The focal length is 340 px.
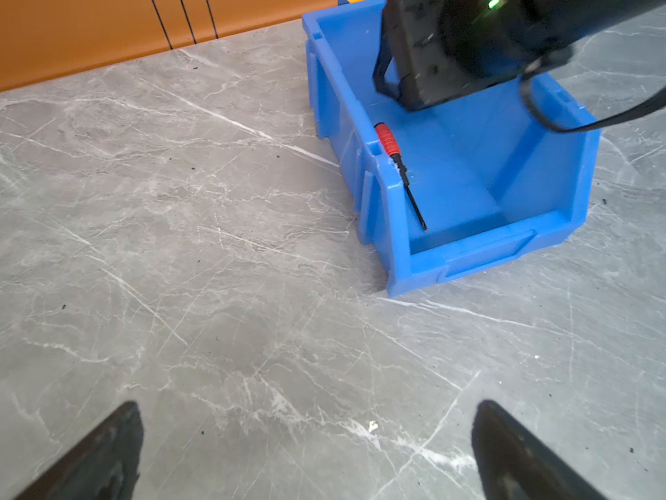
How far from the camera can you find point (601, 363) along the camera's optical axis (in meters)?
0.28

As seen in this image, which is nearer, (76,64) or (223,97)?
(223,97)

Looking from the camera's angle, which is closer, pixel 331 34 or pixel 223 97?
pixel 331 34

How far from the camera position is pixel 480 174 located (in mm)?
349

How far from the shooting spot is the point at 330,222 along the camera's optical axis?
335 millimetres

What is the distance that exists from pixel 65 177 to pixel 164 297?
0.21 meters

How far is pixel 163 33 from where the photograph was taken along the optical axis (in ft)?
1.58

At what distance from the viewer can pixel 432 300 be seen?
0.30 m

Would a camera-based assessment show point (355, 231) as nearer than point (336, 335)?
No

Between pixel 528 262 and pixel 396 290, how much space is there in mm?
132

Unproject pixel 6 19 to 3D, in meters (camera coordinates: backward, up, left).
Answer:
(-0.406, 0.283, 0.429)

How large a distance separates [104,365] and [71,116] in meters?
0.32

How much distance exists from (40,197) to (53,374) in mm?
196

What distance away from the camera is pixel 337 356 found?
27.8cm

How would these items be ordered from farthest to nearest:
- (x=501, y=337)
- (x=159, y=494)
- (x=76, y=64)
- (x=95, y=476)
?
(x=76, y=64)
(x=501, y=337)
(x=159, y=494)
(x=95, y=476)

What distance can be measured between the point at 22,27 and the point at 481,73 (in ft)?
1.90

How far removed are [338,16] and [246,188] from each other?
18.0cm

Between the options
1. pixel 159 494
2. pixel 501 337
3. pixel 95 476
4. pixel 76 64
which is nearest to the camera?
pixel 95 476

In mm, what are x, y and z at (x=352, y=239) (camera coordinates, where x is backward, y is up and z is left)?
(-326, 10, -17)

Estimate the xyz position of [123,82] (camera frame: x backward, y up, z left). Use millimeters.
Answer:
(-446, 218, 291)

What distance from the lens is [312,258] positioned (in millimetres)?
318

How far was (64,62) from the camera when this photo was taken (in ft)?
1.52

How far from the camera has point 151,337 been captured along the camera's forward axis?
0.29m
